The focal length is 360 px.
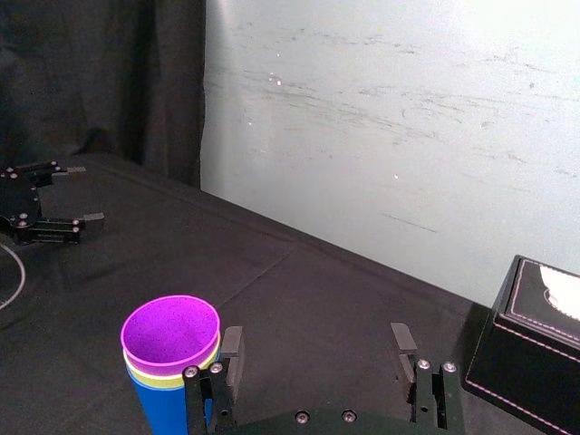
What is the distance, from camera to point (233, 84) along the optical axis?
2.961ft

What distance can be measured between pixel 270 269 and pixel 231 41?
2.098ft

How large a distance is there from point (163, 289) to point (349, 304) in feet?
0.739

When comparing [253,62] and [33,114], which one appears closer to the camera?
[33,114]

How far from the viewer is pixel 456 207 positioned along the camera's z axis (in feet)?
2.238

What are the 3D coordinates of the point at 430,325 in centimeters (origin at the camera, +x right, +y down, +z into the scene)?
(15.9, 12.0, 41.5)

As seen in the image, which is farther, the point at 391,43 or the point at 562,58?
the point at 391,43

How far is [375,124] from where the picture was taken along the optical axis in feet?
2.371

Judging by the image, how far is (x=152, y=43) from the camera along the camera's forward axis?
31.53 inches

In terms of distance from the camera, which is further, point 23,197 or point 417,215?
point 417,215

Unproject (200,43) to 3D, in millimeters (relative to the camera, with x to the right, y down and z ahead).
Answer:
(-207, -401, 792)

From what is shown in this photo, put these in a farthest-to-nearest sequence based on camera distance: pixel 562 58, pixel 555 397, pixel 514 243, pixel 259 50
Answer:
pixel 259 50, pixel 514 243, pixel 562 58, pixel 555 397

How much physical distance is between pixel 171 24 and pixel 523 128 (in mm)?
729

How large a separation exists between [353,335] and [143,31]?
2.531ft

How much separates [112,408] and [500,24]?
0.712 m

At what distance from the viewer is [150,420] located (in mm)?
255

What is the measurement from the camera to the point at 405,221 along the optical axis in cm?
75.4

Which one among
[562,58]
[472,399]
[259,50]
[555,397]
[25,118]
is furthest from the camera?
[259,50]

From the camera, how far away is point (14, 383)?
0.996 ft

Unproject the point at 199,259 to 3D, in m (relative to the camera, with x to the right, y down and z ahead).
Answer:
(-0.129, 0.050, 0.490)

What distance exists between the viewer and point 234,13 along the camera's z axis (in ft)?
2.714

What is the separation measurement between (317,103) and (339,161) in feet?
0.445

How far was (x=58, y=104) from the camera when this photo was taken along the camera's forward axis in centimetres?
73.5
